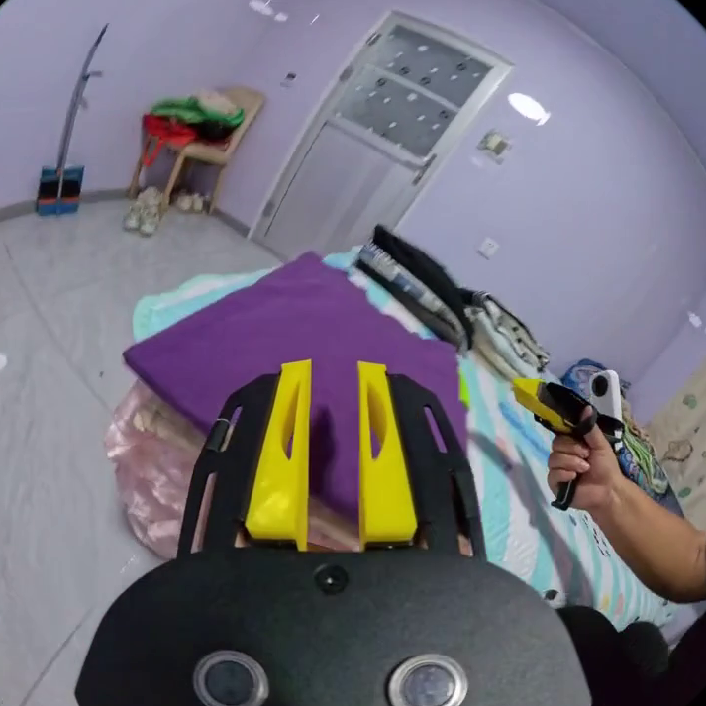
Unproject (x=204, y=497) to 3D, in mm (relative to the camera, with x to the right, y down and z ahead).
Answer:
(-42, 41, 66)

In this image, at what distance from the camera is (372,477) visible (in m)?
0.073

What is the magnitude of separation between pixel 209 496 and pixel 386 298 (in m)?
0.487

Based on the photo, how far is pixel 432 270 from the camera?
557mm

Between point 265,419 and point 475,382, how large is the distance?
0.523 metres

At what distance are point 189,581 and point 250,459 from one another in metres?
0.039

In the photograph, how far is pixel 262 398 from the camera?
0.315 feet

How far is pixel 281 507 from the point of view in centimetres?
6.4

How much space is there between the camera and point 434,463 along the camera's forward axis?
0.253ft

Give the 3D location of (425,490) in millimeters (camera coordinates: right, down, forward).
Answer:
(20, 37, 70)

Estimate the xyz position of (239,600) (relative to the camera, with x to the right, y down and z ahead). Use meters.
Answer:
(-0.021, 0.048, 0.038)

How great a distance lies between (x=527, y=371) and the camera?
62.3cm

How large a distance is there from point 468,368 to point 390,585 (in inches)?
22.65

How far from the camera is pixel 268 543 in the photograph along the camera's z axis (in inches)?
2.26

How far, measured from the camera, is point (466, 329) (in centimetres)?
59.2

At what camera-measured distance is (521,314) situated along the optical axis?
1.548 metres

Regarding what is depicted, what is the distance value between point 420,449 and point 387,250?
530 millimetres
